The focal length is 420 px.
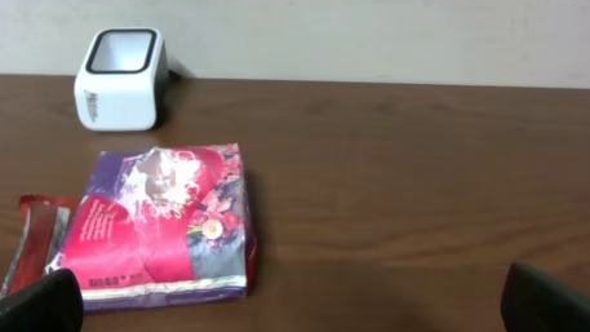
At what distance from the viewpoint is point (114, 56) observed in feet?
1.55

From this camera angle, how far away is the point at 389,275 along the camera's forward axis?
0.31 meters

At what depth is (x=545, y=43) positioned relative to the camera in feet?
1.89

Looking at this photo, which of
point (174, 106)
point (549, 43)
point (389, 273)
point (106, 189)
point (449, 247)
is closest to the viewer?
point (106, 189)

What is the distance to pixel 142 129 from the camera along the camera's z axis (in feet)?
1.55

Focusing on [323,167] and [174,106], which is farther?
[174,106]

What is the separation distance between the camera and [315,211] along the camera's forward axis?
36.7cm

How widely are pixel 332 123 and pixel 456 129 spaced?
14.5 cm

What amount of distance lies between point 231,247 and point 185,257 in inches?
1.13

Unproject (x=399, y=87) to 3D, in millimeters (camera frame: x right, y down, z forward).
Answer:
(148, -112, 594)

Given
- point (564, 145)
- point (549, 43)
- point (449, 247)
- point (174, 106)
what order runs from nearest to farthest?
point (449, 247), point (564, 145), point (174, 106), point (549, 43)

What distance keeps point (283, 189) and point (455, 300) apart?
0.17m

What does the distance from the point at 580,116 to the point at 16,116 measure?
705 mm

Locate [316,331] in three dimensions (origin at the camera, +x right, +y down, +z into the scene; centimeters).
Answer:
(1.4, 10.5, 26.9)

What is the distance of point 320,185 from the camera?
0.40 metres

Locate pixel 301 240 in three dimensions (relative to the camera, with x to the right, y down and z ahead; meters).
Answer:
(0.005, 0.060, 0.336)

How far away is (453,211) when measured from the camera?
0.37m

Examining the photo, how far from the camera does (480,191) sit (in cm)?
39.5

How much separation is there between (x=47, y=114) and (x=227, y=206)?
1.195 feet

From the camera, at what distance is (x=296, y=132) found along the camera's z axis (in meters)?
0.48

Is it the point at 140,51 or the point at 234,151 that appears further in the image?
the point at 140,51

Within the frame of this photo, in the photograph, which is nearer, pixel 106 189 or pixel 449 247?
pixel 106 189

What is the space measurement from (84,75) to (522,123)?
0.51m
